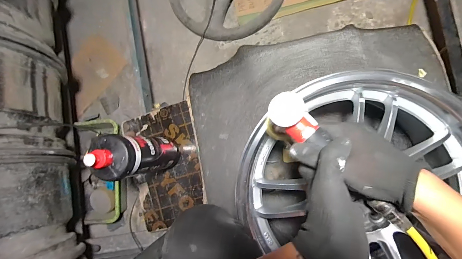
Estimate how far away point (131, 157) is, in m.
0.48
